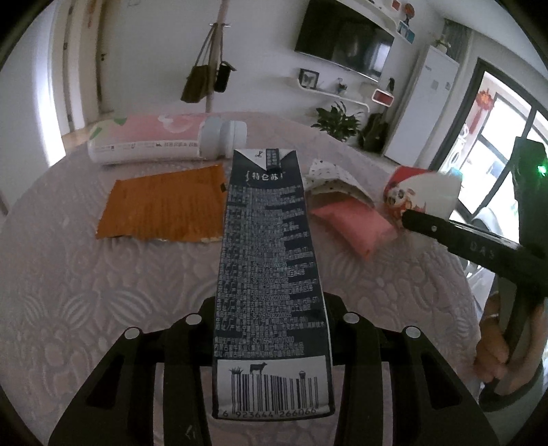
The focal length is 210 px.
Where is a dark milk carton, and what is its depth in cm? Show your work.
Pixel: (271, 268)
Edges: (217, 285), (320, 284)
Span in the image = sqrt((320 - 217)^2 + (285 - 284)^2) = 103 px
True span ≈ 4.6 cm
Depth = focal length * true span / span in the image = 210 * 4.6 / 103 = 9.4 cm
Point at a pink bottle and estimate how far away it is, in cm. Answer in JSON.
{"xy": [154, 141], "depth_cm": 15.7}
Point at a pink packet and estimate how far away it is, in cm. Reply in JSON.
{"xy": [353, 223], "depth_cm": 15.6}
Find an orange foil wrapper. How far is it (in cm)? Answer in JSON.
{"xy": [164, 206], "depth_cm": 14.9}
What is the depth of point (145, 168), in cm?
17.9
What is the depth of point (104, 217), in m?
0.128
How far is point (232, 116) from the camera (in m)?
0.288
